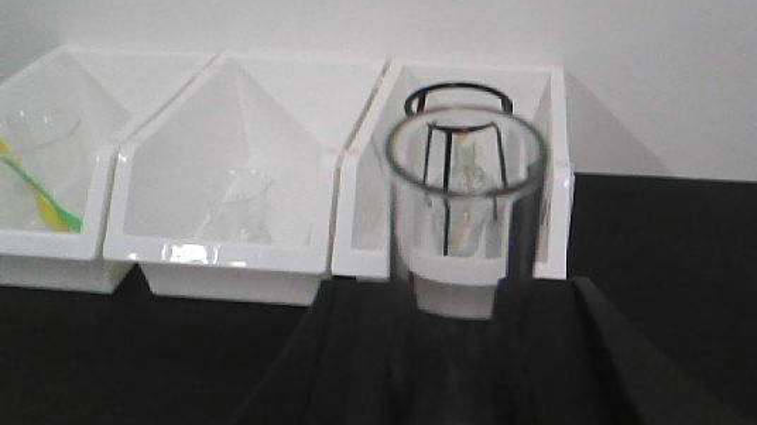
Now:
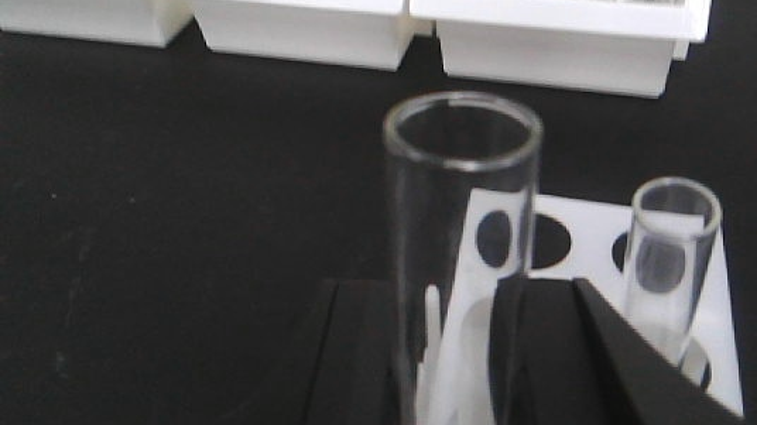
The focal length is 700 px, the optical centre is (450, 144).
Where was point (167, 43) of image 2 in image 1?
[114, 289]
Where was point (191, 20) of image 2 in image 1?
[134, 267]
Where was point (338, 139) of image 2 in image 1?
hidden
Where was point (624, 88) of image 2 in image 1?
hidden
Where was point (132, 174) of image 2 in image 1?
out of view
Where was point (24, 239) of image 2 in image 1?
out of view
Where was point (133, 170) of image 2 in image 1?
out of view
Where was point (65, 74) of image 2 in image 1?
[21, 328]
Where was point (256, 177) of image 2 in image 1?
out of view
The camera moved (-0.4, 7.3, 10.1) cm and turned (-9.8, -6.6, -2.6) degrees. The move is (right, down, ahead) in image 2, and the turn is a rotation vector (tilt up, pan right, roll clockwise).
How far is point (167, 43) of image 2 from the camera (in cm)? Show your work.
In image 1: (114, 289)
Lens distortion: small
Without the rotation = (114, 289) rotated by (9.8, 6.6, 2.6) degrees = (210, 151)
Parallax in y = 151 - 43 = 108 px
Pixels from centre = 151 - 144 = 7 px
Depth = (focal length * move down - pixels from centre * move ahead) / parallax = (700 * 7.3 - 7 * 10.1) / 108 = (5110 - 70.7) / 108 = 5039.3 / 108 = 46.7 cm
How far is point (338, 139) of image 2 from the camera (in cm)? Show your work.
In image 1: hidden, so can't triangulate
Depth by eye ≈ 38.6 cm
